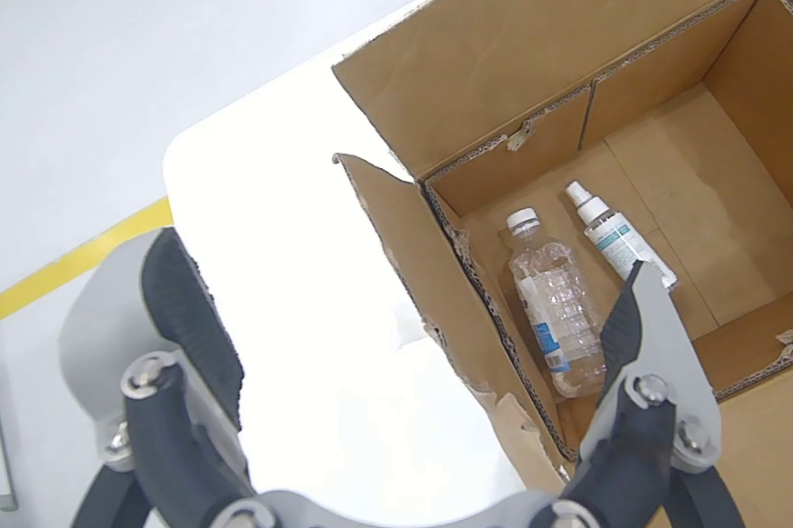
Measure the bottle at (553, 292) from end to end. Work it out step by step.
Real size ≈ 18.5 cm
Edges: (522, 209), (591, 393)
Apparent size = √((591 - 522)² + (393 - 209)²) = 197 px
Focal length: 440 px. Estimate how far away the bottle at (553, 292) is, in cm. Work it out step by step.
Distance = focal length · real size / apparent size = 440 · 18.5 / 197 = 41.3 cm
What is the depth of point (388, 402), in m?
0.491
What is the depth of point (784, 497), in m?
0.236
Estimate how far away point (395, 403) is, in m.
0.489
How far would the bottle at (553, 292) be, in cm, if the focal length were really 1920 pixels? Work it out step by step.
Distance = focal length · real size / apparent size = 1920 · 18.5 / 197 = 180.3 cm
